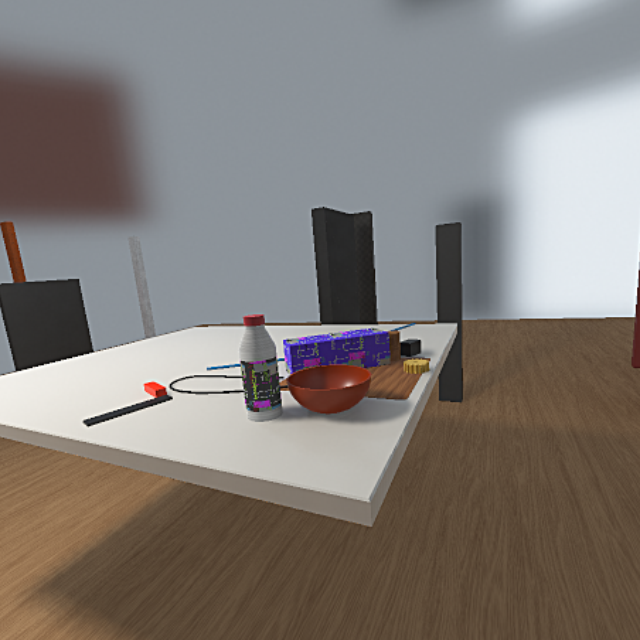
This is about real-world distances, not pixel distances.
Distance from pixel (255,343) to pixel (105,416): 11 inches
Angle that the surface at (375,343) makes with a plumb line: 0 deg
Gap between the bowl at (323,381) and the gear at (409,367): 6 inches
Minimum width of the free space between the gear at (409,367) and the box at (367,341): 2 inches
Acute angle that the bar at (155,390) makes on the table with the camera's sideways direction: 48 deg
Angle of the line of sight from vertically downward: 82 deg
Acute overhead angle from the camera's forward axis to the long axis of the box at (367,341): 74 deg
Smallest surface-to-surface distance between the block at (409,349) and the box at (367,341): 2 inches
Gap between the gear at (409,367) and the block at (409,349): 3 inches
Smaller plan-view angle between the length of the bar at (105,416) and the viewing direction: 43 deg
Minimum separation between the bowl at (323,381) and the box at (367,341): 4 inches
